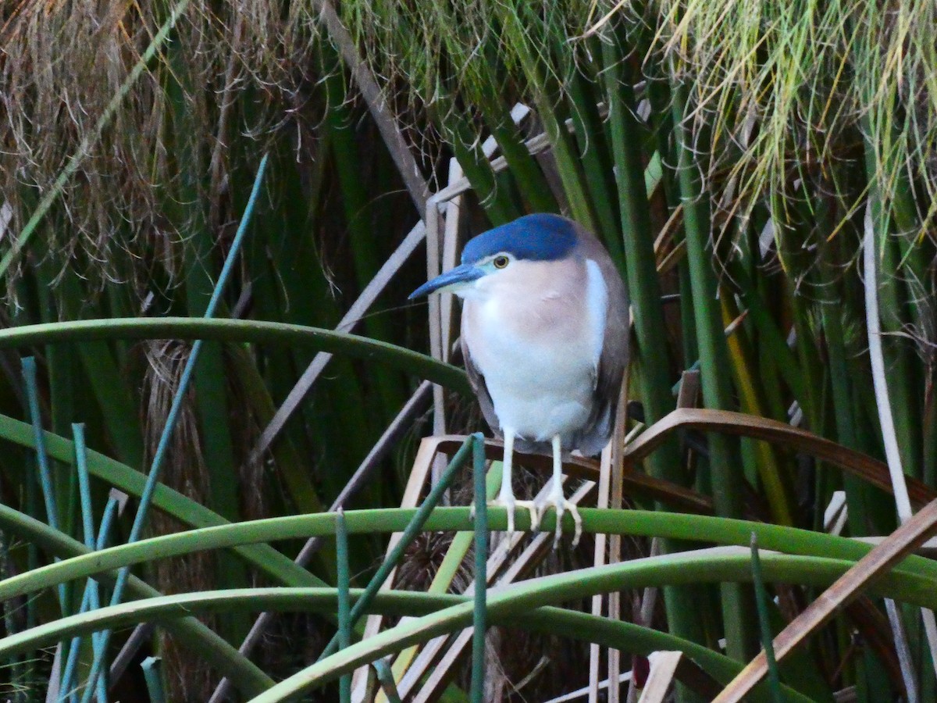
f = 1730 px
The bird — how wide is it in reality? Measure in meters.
0.19m

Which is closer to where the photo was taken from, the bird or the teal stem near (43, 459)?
the teal stem

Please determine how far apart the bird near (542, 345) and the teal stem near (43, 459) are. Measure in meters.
0.59m

